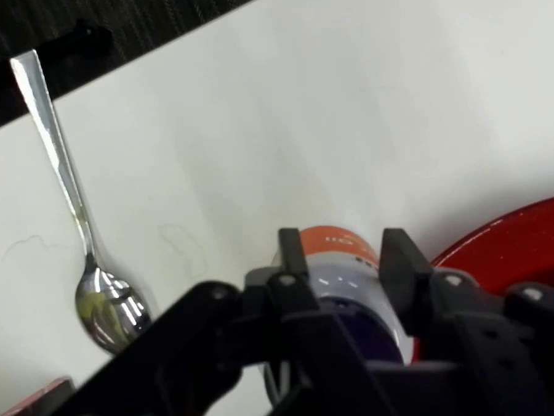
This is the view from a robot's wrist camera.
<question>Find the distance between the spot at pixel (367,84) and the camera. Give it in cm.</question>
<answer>It's roughly 24.6 centimeters from the lens.</answer>
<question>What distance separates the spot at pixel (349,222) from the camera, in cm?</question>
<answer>Depth: 25.6 centimeters.</answer>
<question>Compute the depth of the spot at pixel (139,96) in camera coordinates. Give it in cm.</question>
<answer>The camera is 25.9 centimeters from the spot at pixel (139,96).</answer>
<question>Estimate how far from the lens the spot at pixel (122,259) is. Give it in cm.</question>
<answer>It's 27.2 centimeters away.</answer>
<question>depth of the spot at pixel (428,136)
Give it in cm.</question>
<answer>It's roughly 24.6 centimeters from the lens.</answer>
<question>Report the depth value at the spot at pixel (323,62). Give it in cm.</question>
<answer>24.6 centimeters.</answer>
